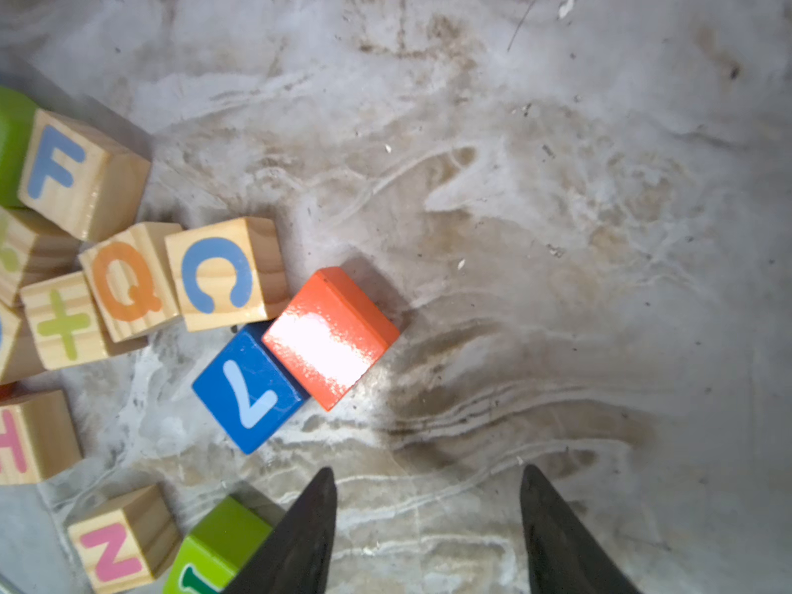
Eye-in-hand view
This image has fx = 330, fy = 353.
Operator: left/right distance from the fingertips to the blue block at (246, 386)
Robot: left: 5.8cm
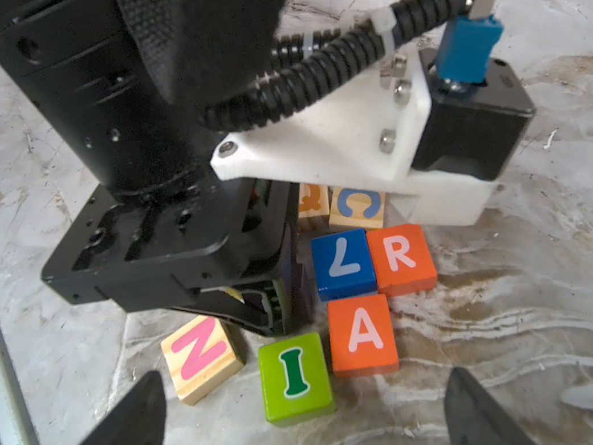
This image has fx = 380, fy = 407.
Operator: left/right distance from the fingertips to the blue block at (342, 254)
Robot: right: 1.8cm
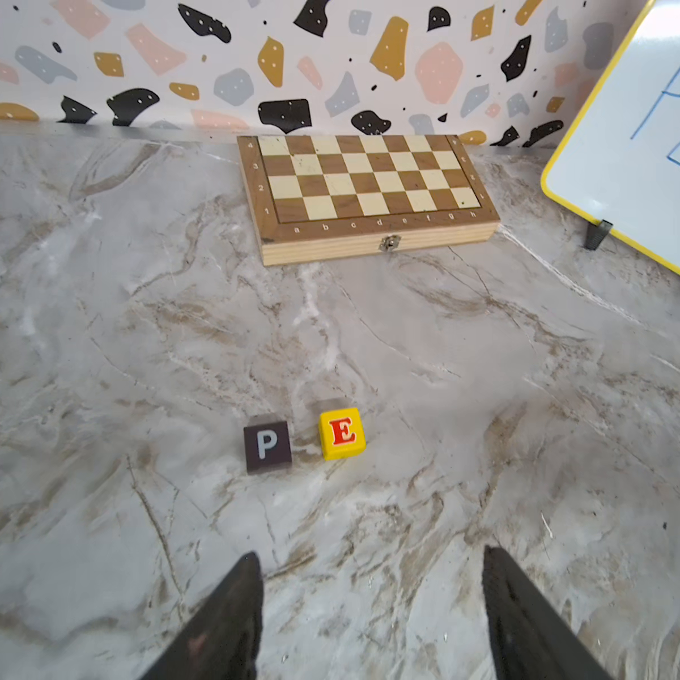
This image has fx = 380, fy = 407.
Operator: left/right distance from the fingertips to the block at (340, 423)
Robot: left: 2.7cm
